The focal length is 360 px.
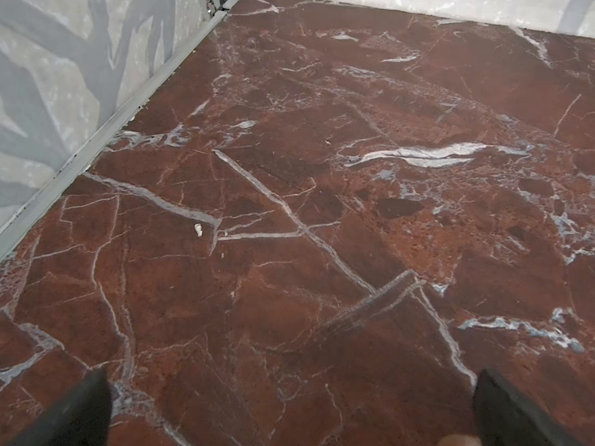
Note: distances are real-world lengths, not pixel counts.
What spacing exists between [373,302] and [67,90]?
0.956 ft

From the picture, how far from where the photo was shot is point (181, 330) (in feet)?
0.61

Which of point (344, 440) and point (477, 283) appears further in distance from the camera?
point (477, 283)

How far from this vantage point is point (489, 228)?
21.5cm

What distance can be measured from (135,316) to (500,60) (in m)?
0.33

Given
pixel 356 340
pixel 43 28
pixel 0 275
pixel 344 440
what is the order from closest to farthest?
1. pixel 344 440
2. pixel 356 340
3. pixel 0 275
4. pixel 43 28

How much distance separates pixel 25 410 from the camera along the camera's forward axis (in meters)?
0.17

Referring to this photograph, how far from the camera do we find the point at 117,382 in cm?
17.4

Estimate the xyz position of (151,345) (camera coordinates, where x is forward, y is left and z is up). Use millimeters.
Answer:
(183, 72, -55)

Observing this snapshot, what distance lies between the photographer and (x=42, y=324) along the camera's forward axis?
190 millimetres

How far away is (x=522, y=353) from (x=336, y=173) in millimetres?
134

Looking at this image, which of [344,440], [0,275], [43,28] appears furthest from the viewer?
[43,28]

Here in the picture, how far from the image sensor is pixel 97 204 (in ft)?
0.75

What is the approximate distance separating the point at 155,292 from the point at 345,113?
6.96 inches

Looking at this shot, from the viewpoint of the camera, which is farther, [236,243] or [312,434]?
[236,243]

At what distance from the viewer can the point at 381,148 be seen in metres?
0.25

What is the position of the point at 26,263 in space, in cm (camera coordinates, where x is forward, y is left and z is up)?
(20.8, 15.4, -2.1)

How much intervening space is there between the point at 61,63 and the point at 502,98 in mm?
355

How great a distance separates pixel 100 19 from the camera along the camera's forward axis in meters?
0.30

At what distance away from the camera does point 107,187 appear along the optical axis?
0.778ft

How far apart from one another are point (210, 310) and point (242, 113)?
0.15 meters

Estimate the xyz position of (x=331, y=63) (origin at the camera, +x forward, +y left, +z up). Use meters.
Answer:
(0.309, -0.029, 0.132)

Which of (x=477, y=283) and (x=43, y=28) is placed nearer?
(x=477, y=283)
